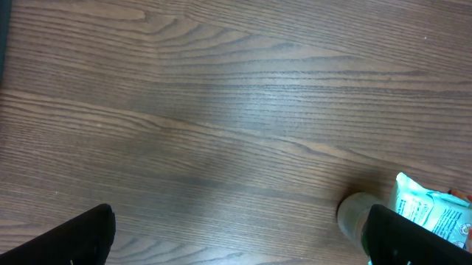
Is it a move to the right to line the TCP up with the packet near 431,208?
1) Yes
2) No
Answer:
1)
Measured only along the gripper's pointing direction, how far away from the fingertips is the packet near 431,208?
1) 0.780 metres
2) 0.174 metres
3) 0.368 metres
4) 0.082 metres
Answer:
2)
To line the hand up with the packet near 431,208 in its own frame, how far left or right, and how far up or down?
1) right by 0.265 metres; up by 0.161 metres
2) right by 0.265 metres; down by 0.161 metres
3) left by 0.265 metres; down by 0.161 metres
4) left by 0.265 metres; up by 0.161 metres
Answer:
2)
